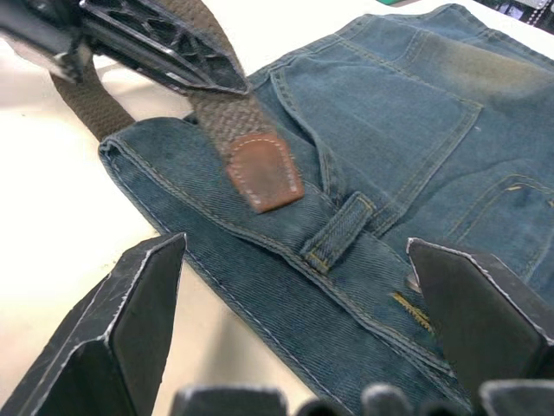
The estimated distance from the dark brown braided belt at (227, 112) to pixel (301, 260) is 8.1 cm.
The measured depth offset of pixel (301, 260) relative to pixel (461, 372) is 6.9 cm.
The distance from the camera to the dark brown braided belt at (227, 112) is 16.8 cm.
